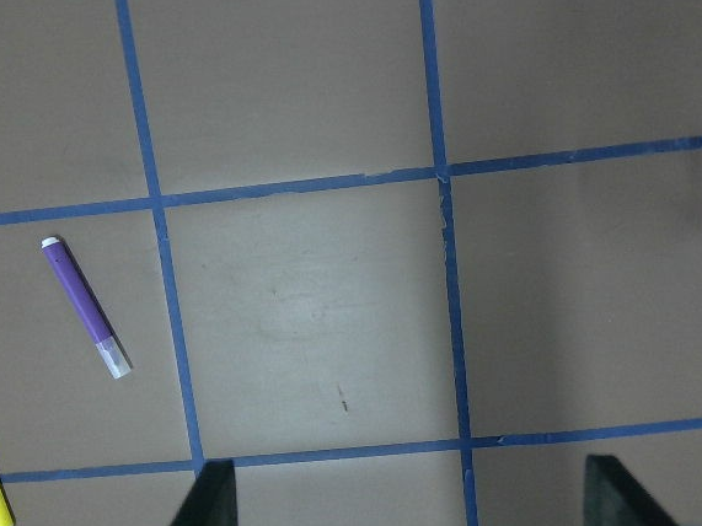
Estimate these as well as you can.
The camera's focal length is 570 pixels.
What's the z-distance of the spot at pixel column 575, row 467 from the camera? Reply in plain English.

Seen from the camera, the spot at pixel column 575, row 467 lies at a depth of 50.0 cm.

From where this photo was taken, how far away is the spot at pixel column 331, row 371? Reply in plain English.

The distance from the camera to the spot at pixel column 331, row 371 comes out to 50.0 cm.

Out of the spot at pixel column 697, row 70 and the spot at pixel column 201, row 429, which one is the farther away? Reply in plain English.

Of the spot at pixel column 697, row 70 and the spot at pixel column 201, row 429, the one farther from the camera is the spot at pixel column 201, row 429.

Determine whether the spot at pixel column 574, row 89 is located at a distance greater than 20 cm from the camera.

yes

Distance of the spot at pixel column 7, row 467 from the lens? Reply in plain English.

Seen from the camera, the spot at pixel column 7, row 467 lies at a depth of 53.7 cm.

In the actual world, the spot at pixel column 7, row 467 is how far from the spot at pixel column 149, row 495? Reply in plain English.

The spot at pixel column 149, row 495 lies at a distance from the spot at pixel column 7, row 467 of about 13.6 cm.

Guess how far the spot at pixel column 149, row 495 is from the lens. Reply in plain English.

The spot at pixel column 149, row 495 sits 53.3 cm from the camera.

